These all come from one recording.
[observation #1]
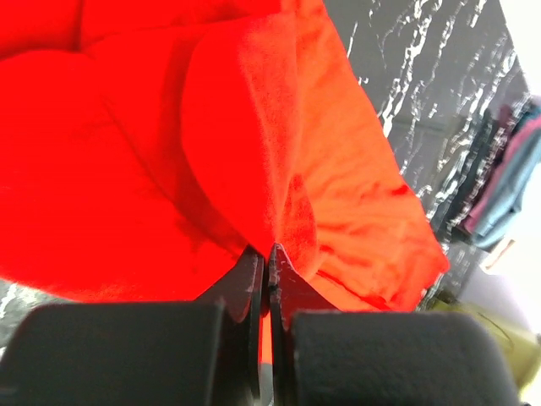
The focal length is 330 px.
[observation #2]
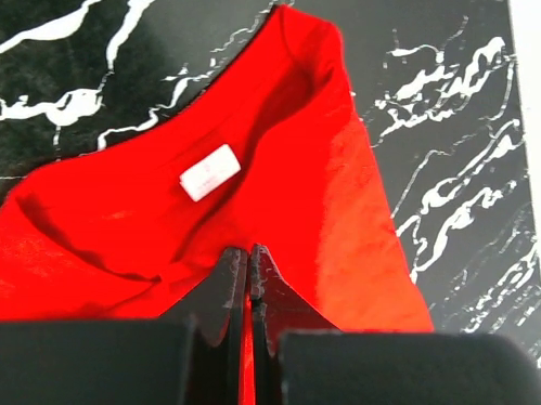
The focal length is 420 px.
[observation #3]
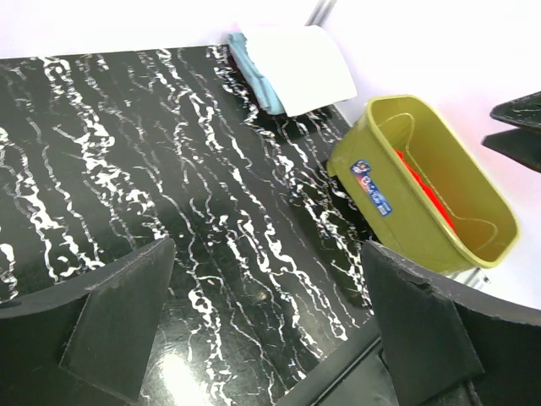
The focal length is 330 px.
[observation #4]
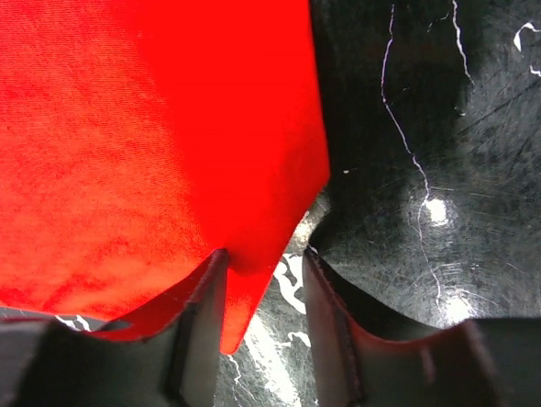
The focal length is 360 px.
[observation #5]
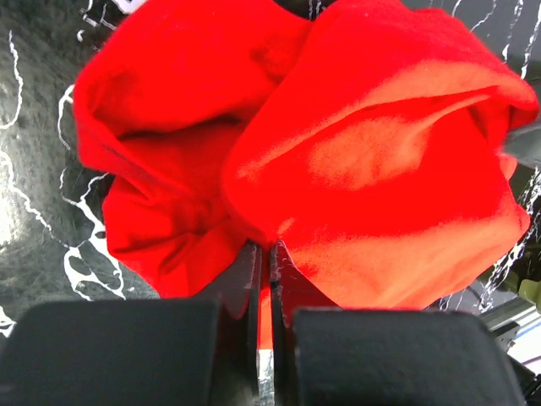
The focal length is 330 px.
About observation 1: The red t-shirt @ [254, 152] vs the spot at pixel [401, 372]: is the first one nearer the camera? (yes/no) No
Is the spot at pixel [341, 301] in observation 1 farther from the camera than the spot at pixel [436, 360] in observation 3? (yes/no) Yes
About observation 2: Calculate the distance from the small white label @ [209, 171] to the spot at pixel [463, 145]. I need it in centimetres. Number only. 19.3
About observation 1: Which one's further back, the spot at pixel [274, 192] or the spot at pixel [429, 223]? spot at pixel [429, 223]
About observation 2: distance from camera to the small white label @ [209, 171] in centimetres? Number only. 19.5
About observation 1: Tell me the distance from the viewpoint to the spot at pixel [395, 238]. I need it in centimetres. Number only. 37.5
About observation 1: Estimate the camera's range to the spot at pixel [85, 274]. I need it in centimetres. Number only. 14.2
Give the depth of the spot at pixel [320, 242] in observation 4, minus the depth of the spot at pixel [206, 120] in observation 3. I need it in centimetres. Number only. -52.4
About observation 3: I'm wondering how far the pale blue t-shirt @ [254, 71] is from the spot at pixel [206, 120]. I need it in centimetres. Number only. 16.5
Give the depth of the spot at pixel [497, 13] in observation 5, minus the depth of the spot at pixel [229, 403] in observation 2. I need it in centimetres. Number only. 18.8
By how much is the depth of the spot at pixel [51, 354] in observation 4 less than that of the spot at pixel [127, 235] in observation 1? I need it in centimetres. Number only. 11.1
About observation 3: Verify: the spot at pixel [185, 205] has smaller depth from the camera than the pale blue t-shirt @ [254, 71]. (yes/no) Yes
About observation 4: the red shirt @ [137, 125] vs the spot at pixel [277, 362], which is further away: spot at pixel [277, 362]
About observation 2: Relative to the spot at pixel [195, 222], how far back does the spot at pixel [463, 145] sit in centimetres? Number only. 9.2
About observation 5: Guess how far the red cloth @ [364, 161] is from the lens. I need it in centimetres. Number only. 15.3
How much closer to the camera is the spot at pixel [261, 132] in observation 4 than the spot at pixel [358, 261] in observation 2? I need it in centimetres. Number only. 14.1
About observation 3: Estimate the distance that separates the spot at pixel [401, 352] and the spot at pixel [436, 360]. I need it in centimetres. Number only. 2.4
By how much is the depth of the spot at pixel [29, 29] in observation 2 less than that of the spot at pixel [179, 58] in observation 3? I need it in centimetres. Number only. 58.1
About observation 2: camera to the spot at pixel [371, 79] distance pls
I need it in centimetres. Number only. 23.3
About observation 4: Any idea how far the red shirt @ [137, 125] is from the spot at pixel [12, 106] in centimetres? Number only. 6.6
